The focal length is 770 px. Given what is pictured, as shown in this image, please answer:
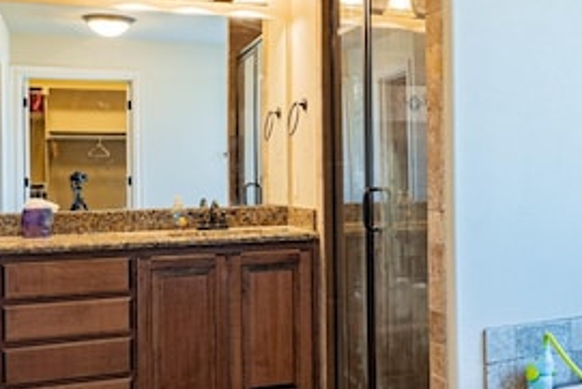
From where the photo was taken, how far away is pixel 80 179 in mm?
3936

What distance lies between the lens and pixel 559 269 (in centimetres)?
237

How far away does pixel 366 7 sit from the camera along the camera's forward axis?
3157 mm

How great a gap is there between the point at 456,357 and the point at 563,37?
3.49ft

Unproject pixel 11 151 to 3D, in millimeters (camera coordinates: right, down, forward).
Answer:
(-1235, -202, 3852)

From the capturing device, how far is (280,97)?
4058 mm

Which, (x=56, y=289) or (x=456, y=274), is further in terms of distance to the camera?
(x=56, y=289)

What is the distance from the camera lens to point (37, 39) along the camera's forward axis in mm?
3903

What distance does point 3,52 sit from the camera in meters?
3.86

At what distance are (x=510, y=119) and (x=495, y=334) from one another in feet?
2.17

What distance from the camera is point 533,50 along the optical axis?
232 cm

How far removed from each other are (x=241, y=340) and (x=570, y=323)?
5.44 feet

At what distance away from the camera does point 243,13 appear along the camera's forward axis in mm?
4073

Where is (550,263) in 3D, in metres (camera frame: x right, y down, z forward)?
(0.82, 0.22, 2.36)

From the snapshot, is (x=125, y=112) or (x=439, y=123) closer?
(x=439, y=123)

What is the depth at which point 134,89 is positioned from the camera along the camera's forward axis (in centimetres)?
400

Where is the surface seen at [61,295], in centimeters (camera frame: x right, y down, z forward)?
(-90, 40, 341)

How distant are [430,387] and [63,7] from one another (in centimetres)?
255

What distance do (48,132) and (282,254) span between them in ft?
4.08

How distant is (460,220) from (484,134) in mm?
271

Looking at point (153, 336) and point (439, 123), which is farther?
point (153, 336)
